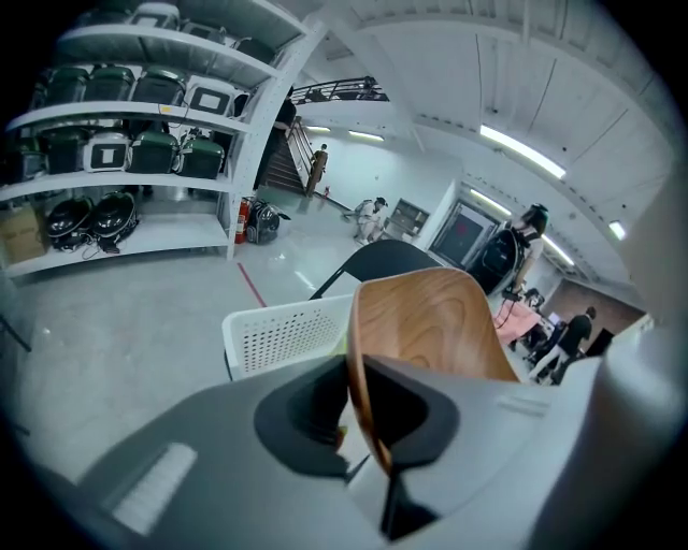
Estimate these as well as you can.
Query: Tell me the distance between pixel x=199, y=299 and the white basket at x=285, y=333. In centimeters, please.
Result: About 91.4 centimeters apart.
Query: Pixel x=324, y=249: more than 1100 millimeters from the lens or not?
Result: yes
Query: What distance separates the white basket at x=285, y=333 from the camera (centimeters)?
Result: Close to 32.4 centimeters.
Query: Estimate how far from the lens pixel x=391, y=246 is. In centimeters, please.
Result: Approximately 49.2 centimeters.
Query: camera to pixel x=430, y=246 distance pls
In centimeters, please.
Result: About 598.5 centimeters from the camera.
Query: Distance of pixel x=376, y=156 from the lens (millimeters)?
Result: I'd estimate 3971 millimeters.
